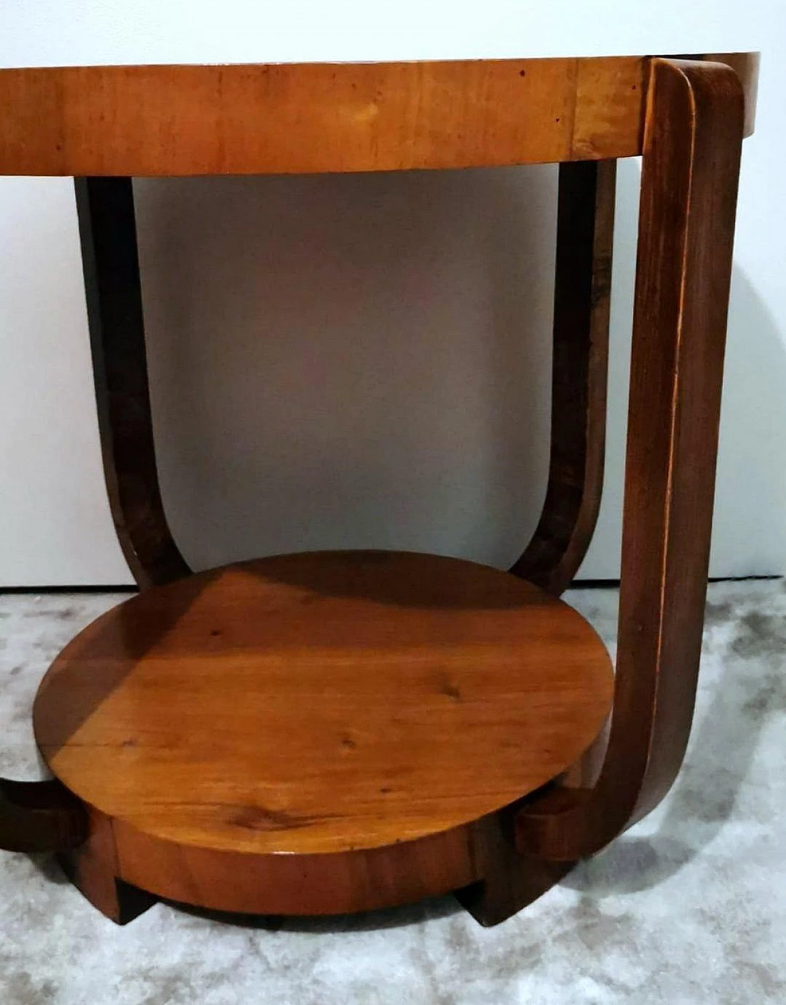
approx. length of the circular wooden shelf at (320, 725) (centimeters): 39.6
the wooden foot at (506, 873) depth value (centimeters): 96.1
